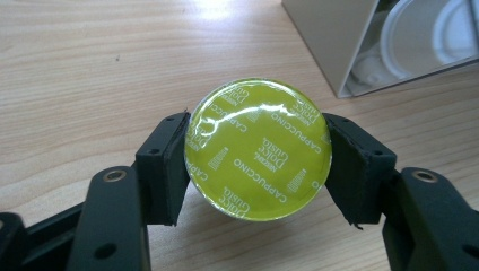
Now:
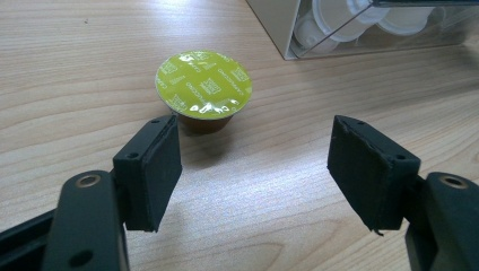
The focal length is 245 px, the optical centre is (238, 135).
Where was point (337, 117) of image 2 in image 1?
on the gripper
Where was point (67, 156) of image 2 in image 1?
hidden
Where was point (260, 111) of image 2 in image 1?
hidden
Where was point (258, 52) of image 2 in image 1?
[306, 89]
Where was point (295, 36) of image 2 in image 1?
[353, 71]
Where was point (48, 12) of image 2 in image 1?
[80, 50]
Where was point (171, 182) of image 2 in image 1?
on the gripper
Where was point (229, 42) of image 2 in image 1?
[273, 76]
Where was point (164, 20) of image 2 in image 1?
[199, 52]
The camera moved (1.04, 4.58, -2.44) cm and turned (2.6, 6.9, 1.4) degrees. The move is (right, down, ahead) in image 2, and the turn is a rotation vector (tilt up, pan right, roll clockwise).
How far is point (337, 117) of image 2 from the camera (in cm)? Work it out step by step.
Same point in image 1: it moves with the camera, so can't triangulate
Estimated depth ≈ 9.7 cm
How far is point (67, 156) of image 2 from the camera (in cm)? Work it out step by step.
Same point in image 1: hidden, so can't triangulate
Estimated depth ≈ 13.4 cm
